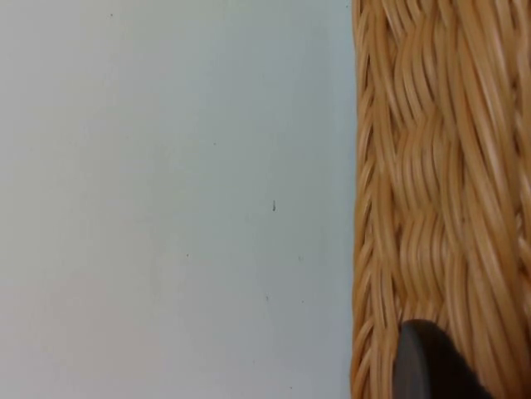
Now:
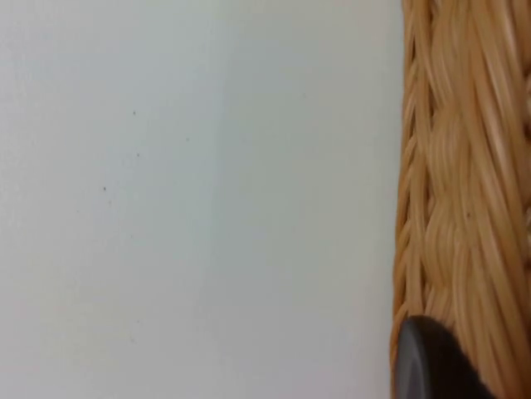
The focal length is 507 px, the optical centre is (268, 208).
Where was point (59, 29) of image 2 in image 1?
out of view
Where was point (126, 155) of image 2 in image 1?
out of view
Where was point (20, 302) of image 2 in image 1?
out of view
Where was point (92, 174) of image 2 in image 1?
out of view
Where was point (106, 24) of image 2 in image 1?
out of view
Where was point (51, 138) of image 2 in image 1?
out of view
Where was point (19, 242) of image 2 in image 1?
out of view
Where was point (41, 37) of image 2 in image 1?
out of view
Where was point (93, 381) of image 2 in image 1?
out of view
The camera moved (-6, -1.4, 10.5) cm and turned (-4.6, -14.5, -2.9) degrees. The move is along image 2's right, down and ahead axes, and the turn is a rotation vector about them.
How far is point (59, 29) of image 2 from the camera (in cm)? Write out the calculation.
Same point in image 1: out of view, so can't triangulate
Estimated depth ≈ 14.8 cm
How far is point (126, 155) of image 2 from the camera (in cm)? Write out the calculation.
Same point in image 1: out of view, so can't triangulate
Estimated depth ≈ 15.2 cm
